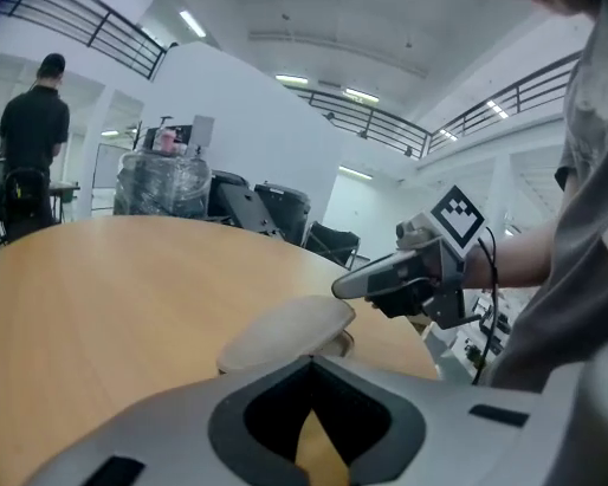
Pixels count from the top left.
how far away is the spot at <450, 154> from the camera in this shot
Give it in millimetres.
2388
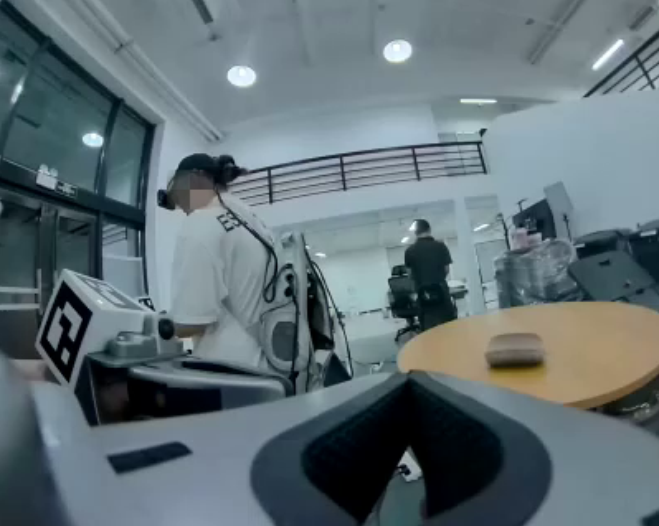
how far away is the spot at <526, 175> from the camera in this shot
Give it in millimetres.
2917
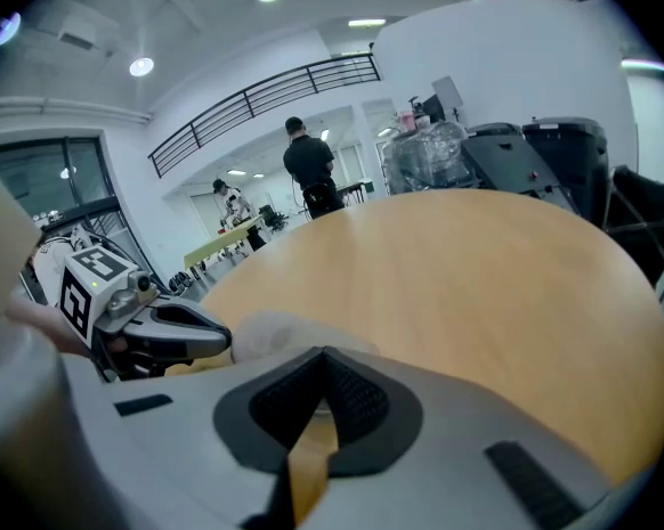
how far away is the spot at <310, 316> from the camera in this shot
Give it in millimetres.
231
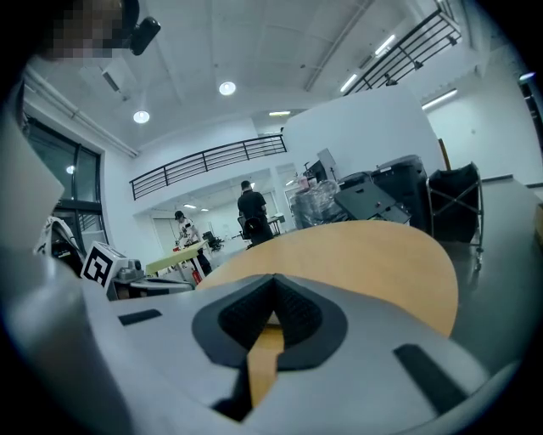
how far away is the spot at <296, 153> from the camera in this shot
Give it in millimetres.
3996
